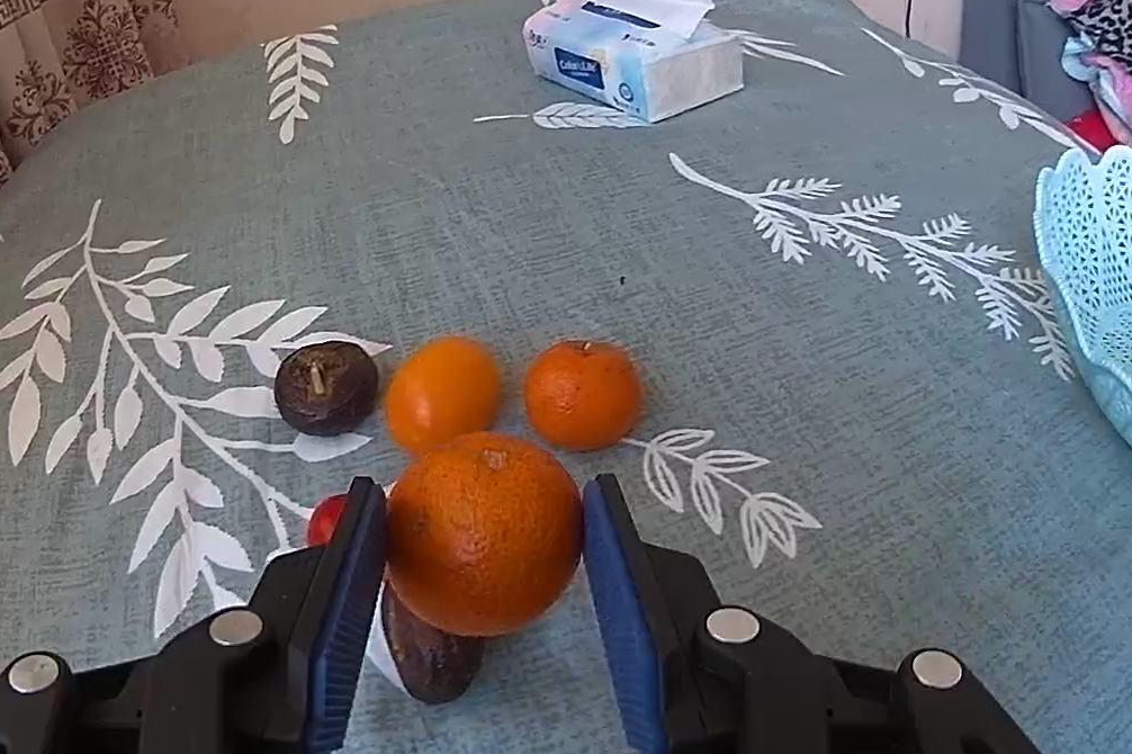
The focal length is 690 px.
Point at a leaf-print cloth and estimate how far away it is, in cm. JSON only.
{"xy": [881, 461], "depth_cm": 20.7}
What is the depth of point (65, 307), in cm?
32.5
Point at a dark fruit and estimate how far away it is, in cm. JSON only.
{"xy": [324, 385], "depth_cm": 24.4}
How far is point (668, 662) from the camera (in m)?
0.074
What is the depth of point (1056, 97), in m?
1.081
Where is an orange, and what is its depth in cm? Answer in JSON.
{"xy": [487, 518], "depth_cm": 11.4}
